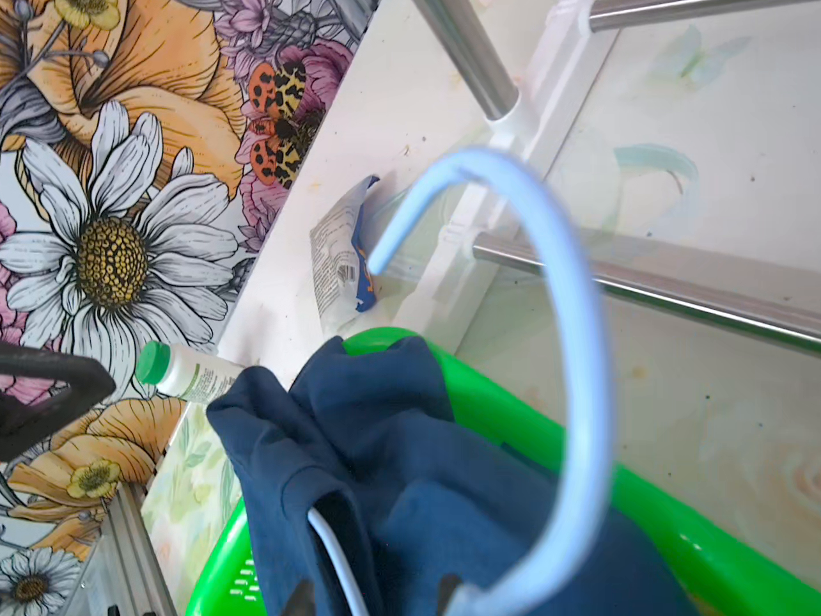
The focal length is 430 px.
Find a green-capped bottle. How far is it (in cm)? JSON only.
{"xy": [184, 371], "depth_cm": 42.2}
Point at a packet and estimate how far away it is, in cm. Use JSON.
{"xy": [344, 247], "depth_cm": 37.6}
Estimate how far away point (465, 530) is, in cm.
14.4
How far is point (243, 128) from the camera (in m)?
0.552
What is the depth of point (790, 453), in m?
0.191
